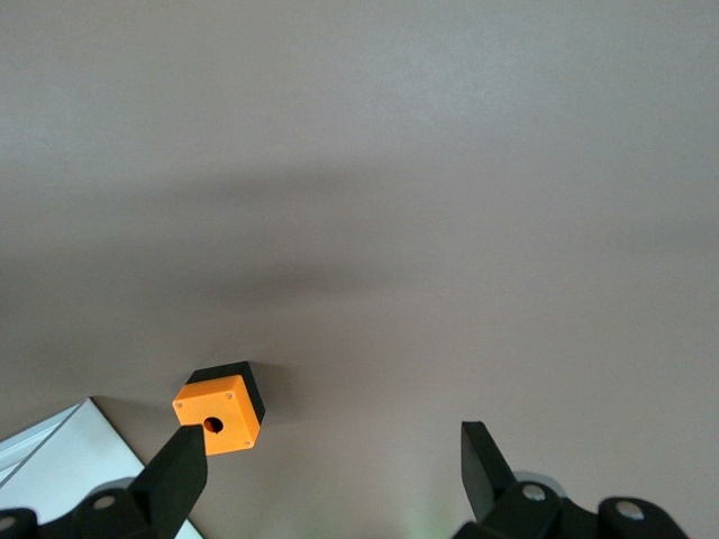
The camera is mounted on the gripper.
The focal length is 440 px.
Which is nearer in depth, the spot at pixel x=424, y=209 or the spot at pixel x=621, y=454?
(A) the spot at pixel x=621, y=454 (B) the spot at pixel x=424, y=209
B
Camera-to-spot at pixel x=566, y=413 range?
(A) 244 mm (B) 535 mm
B
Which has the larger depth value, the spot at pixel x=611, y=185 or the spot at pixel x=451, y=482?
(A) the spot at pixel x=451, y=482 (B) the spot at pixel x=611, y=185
A
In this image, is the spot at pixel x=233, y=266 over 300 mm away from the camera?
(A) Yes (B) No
A
